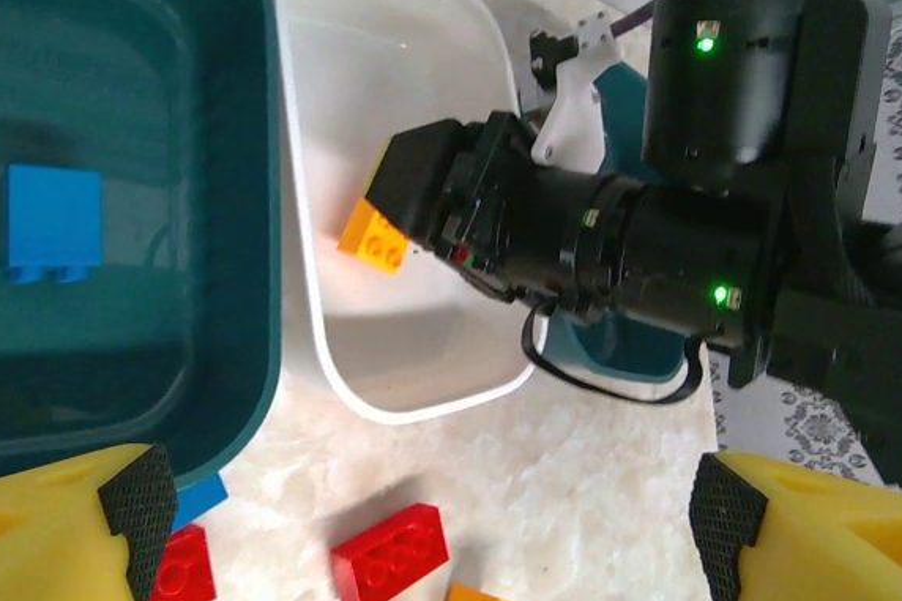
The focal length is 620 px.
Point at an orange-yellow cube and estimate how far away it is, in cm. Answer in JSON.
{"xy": [369, 238], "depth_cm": 34.7}
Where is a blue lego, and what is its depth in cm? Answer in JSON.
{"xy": [51, 207], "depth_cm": 23.7}
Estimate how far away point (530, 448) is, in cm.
44.6
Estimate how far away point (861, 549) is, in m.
0.06
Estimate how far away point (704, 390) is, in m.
0.63
